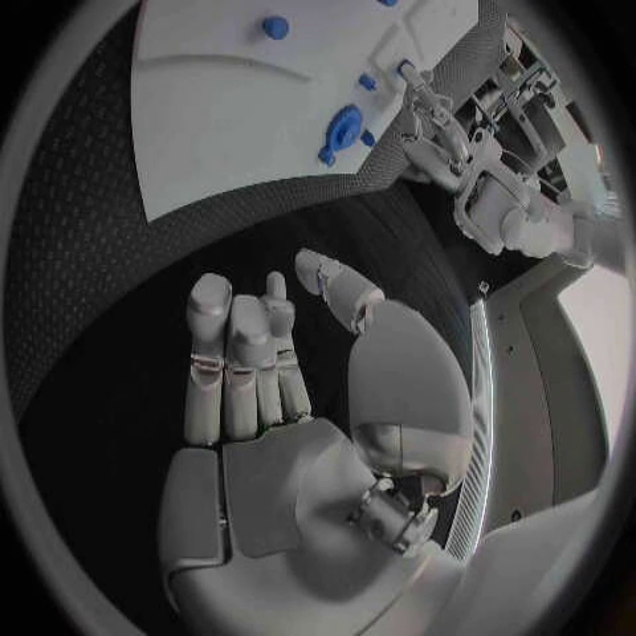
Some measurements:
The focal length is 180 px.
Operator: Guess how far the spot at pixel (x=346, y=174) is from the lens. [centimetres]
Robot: The estimated depth of the spot at pixel (x=346, y=174) from the camera is 33.6 centimetres.
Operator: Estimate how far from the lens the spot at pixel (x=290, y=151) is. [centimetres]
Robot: The spot at pixel (x=290, y=151) is at a depth of 18.3 centimetres.
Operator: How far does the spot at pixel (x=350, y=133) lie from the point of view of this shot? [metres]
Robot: The spot at pixel (x=350, y=133) lies at roughly 0.188 metres from the camera.
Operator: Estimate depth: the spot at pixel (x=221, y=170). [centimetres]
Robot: The spot at pixel (x=221, y=170) is at a depth of 13.9 centimetres.
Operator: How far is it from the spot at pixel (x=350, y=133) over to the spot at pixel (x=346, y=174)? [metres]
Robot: In the real scene, the spot at pixel (x=350, y=133) and the spot at pixel (x=346, y=174) are separated by 0.158 metres, point to point.
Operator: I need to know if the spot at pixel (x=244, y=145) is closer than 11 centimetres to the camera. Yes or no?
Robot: No.
